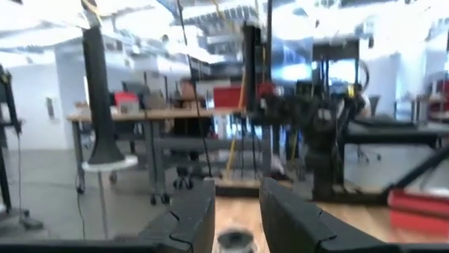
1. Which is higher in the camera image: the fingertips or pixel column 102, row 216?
The fingertips
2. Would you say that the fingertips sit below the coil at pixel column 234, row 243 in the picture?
No
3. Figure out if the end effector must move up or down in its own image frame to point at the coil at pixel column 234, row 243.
Down
